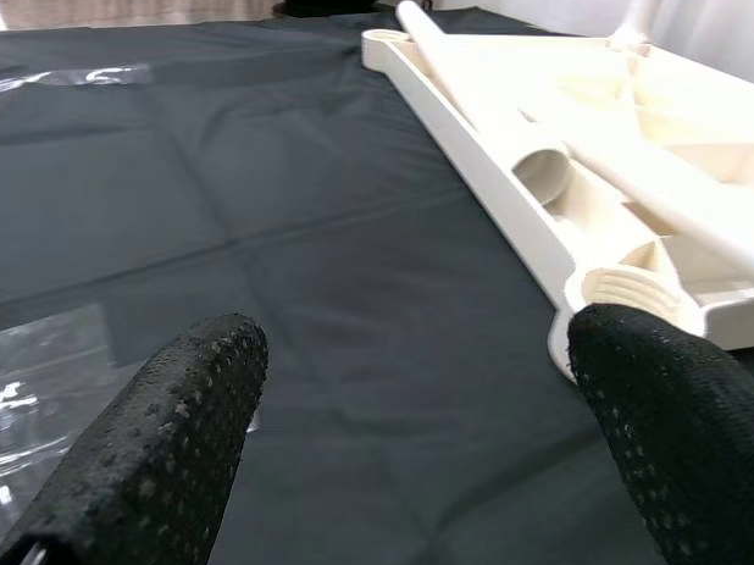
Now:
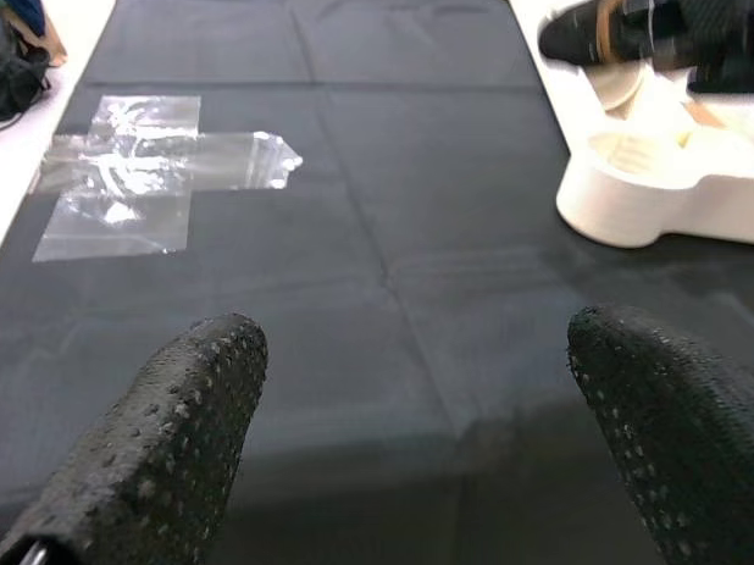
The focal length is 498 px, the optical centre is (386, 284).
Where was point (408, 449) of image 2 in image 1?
out of view
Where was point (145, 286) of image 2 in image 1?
out of view
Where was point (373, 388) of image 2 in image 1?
out of view
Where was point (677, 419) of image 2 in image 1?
on the gripper
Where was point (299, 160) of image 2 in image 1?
hidden
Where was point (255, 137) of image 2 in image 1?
hidden
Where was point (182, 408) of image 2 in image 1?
on the gripper
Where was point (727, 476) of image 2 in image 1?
on the gripper
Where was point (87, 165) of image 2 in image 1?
out of view
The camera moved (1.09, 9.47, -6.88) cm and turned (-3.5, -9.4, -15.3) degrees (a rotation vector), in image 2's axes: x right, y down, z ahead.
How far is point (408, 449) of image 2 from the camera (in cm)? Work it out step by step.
Match in image 1: out of view, so can't triangulate
Depth ≈ 18.3 cm
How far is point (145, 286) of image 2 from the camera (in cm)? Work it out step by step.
Match in image 1: out of view, so can't triangulate
Depth ≈ 22.3 cm
